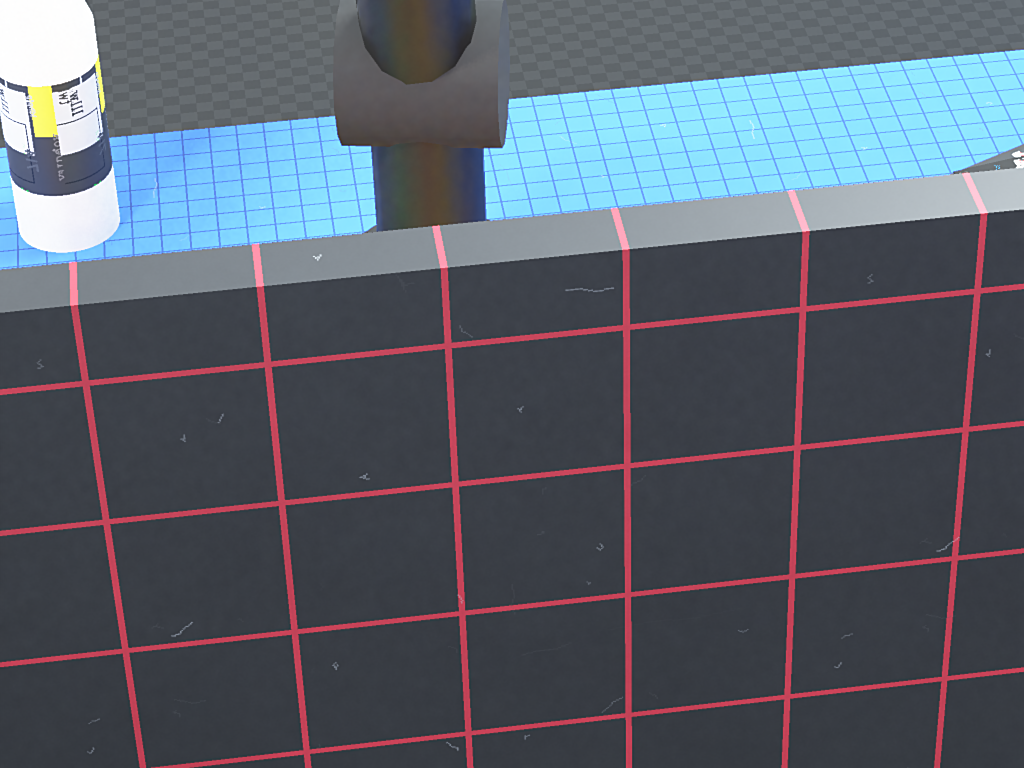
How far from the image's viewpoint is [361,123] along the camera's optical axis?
1.557m

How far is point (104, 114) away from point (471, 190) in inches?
9.62

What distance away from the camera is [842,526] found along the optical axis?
2.852ft

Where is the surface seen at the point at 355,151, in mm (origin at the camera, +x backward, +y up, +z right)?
(-1811, 143, -96)

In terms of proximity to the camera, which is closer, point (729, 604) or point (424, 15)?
point (729, 604)

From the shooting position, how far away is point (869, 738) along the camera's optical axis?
36.43 inches

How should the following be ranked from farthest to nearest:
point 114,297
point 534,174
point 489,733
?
point 534,174 → point 489,733 → point 114,297

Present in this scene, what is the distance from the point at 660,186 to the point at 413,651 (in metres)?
0.924

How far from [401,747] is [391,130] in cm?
70.4

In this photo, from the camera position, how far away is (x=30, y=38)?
64.89 inches

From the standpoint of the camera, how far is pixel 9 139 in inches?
66.95

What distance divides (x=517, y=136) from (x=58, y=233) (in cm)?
29.2

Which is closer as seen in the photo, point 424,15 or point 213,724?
point 213,724

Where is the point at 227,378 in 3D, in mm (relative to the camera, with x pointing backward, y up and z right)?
(-806, 2, -78)

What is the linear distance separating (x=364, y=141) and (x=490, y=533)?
2.444ft

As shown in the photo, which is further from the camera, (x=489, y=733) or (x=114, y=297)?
(x=489, y=733)

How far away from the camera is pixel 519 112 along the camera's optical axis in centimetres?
184.1

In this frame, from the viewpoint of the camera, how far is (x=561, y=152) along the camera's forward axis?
180.4 cm

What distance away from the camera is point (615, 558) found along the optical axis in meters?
0.865

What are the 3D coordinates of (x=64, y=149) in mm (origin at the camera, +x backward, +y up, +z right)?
(-1692, 135, -257)

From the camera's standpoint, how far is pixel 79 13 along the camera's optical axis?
1.660 metres

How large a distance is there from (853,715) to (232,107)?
272.1 cm

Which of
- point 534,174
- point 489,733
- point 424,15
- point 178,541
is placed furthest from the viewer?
point 534,174
